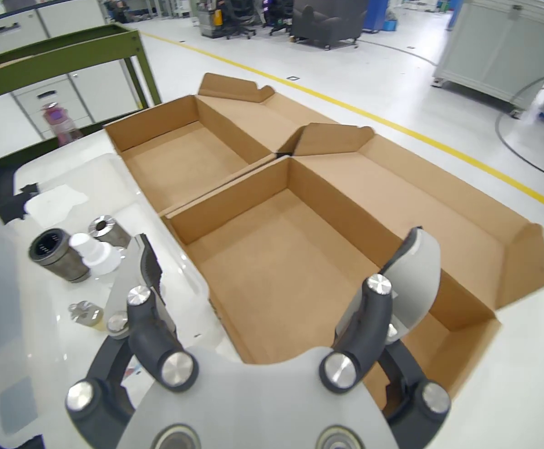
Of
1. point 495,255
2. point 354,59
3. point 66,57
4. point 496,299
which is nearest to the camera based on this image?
point 496,299

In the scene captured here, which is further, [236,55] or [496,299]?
[236,55]

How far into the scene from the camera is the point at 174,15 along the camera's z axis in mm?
4695

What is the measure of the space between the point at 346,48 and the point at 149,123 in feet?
12.379

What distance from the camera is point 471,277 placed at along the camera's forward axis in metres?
0.242

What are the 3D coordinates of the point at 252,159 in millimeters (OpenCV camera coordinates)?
(-41, -130, 431)

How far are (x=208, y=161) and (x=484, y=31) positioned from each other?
2.938 meters

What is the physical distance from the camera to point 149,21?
485.0 centimetres

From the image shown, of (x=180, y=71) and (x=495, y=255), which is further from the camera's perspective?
(x=180, y=71)

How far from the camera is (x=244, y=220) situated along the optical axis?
0.369m

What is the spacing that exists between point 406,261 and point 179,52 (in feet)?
13.371

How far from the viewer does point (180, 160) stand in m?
0.467

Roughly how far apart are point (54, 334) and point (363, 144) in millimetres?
626

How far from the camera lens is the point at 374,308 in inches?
3.03

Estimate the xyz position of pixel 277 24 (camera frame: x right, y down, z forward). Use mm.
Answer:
(81, -3501, 3581)

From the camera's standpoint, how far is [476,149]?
1.488 meters

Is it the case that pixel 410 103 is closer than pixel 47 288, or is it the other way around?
pixel 47 288

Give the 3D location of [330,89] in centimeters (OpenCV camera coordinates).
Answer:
(57.3, -133.8, 210.1)

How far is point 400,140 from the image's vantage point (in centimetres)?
153.3

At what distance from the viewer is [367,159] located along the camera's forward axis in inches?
17.90

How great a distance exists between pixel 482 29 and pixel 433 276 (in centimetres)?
307.9

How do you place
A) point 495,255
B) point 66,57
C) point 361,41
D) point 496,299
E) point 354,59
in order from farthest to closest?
1. point 361,41
2. point 354,59
3. point 66,57
4. point 495,255
5. point 496,299

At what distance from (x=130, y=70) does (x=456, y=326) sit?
1.272 m
